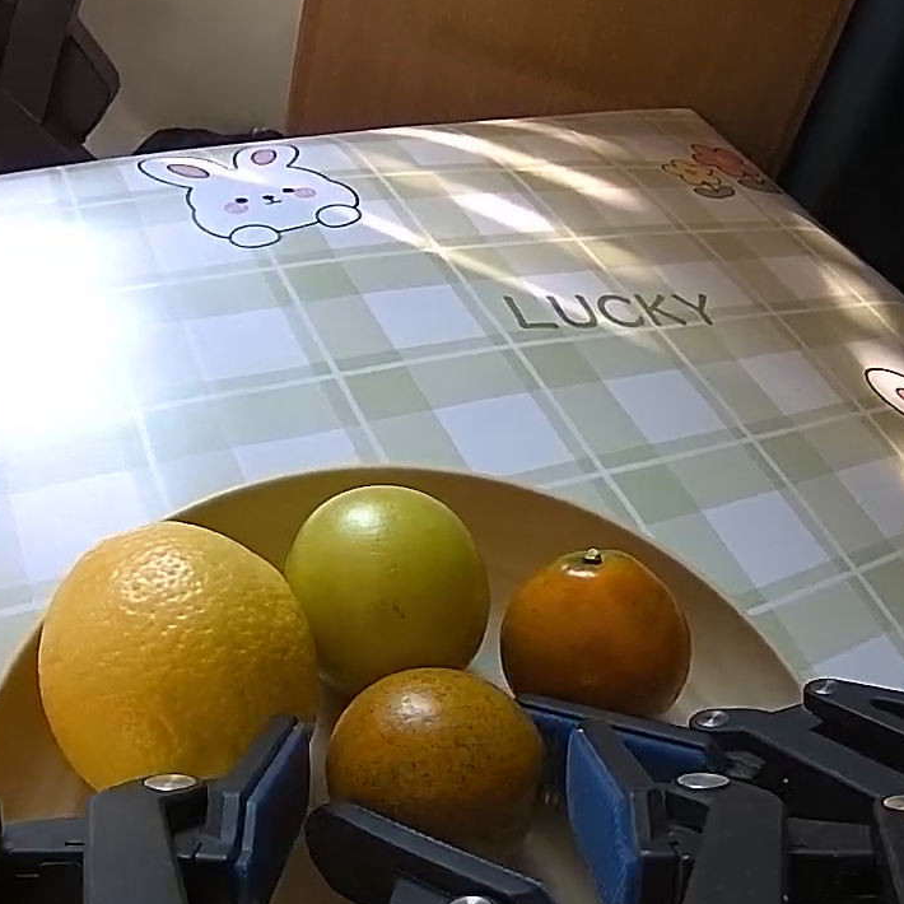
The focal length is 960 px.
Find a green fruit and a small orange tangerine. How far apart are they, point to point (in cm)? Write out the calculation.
Green fruit: at (390, 583), depth ~ 19.3 cm
Small orange tangerine: at (592, 629), depth ~ 19.9 cm
Offset across the image ~ 4.4 cm
Depth offset = 19.9 - 19.3 = 0.6 cm
Distance = sqrt(offset across the image**2 + depth offset**2) = sqrt(4.4**2 + 0.6**2) = 4.4 cm
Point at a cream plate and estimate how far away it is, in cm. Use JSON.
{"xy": [728, 655], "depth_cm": 22.4}
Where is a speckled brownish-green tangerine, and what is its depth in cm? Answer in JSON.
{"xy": [434, 756], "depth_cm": 15.8}
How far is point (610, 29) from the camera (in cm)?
49.0
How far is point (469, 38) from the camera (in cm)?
50.1
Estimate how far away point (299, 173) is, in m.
0.38
